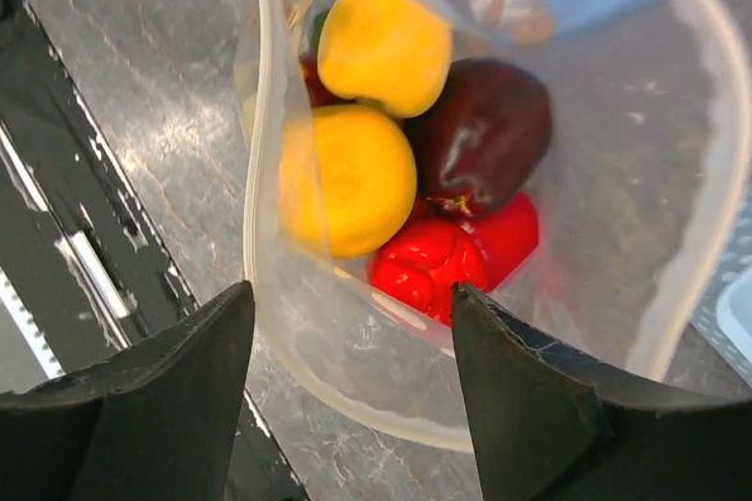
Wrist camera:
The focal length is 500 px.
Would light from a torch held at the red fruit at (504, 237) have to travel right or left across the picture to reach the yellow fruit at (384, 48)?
Left
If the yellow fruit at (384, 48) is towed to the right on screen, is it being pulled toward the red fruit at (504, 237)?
Yes
